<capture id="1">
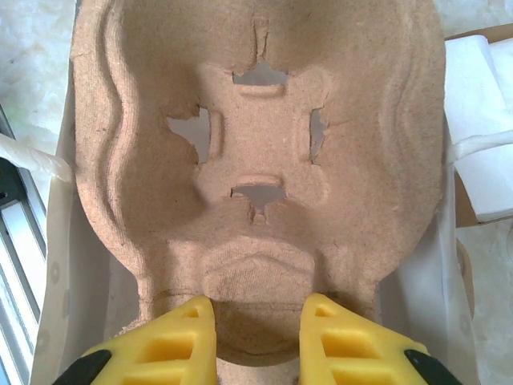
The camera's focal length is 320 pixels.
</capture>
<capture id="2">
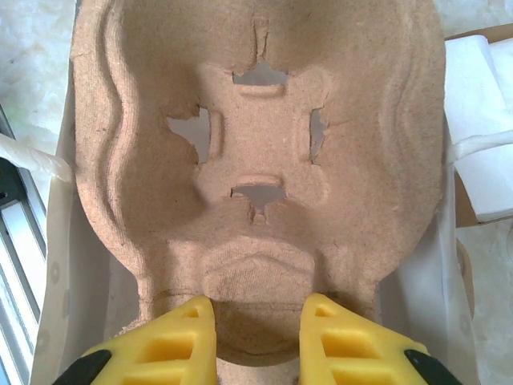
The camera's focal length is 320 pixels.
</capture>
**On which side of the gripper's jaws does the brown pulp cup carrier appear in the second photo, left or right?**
right

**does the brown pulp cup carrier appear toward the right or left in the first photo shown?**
right

